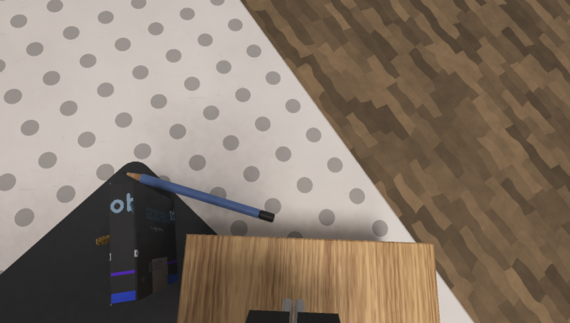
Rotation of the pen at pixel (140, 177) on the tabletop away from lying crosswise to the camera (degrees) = 16
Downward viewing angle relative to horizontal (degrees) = 75
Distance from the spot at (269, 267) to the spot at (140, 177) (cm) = 14
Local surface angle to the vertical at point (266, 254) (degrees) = 90
